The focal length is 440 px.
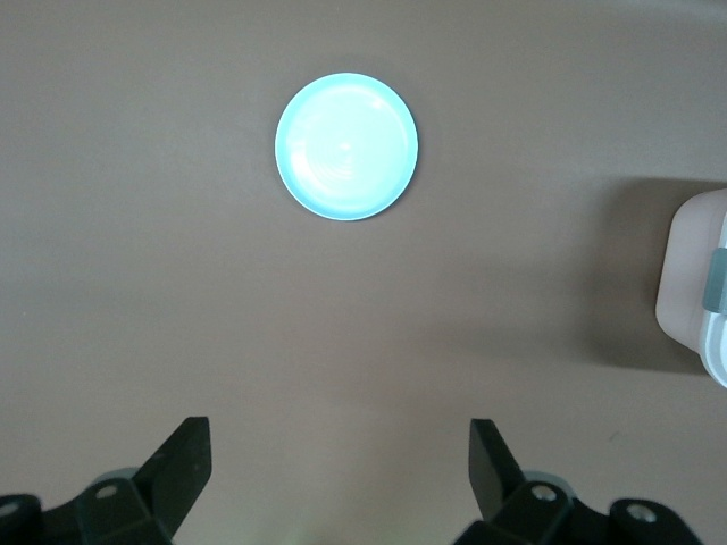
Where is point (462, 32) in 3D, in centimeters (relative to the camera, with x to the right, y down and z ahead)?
(12.1, -30.9, 55.2)

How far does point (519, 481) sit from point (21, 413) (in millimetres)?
821

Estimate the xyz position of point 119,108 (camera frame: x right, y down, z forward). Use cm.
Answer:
(-33.7, -23.0, 59.4)

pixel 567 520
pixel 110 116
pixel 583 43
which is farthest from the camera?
pixel 110 116

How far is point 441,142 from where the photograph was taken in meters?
0.57

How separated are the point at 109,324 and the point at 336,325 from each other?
13.29 inches

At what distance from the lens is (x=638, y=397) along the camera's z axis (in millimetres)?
610

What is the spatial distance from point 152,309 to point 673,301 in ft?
2.28

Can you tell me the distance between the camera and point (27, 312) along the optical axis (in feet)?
2.13

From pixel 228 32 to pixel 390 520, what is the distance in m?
0.73

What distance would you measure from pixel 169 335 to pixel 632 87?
707mm

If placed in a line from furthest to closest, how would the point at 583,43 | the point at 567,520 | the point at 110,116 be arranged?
1. the point at 110,116
2. the point at 583,43
3. the point at 567,520

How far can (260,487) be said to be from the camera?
2.201 ft

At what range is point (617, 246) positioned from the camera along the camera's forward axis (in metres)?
0.58

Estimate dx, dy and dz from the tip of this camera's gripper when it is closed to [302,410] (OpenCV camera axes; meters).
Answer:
(-0.084, 0.133, 0.481)

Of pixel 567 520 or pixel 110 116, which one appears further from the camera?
pixel 110 116

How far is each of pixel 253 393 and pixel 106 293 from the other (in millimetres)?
260

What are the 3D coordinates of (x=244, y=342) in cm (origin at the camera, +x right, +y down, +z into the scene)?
(-17.7, 9.4, 63.5)

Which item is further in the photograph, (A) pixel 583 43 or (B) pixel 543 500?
(A) pixel 583 43

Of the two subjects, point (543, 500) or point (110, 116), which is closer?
point (543, 500)

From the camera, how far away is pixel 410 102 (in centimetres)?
56.9

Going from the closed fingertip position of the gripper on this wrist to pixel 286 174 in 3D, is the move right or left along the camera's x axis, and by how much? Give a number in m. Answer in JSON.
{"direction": "left", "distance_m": 0.096}

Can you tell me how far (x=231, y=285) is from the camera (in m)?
0.62

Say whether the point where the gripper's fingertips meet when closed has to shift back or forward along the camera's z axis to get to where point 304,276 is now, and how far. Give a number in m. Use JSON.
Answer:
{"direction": "forward", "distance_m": 0.450}

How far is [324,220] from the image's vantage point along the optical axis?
0.60 m

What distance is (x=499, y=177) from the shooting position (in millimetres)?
576

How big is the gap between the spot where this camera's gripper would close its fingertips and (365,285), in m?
0.45
